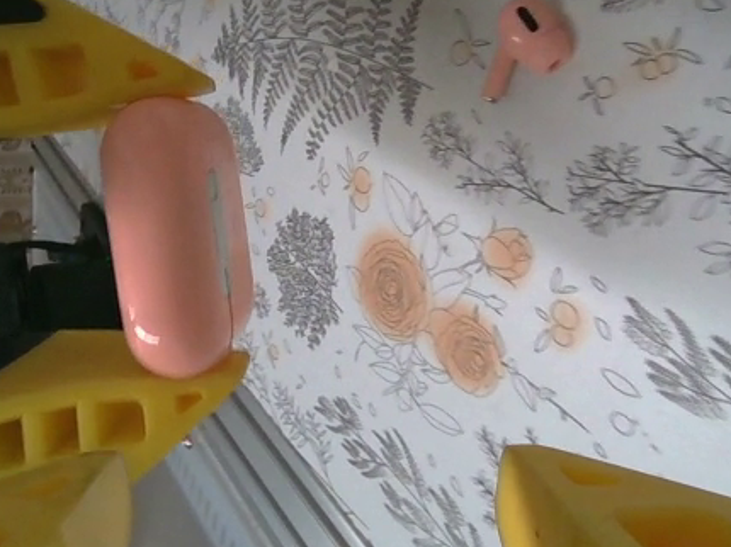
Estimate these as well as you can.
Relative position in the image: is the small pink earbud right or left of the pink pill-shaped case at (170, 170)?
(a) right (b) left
(a)
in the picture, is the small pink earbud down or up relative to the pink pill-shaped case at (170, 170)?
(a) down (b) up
(b)
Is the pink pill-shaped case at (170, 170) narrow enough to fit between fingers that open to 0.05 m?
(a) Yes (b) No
(a)
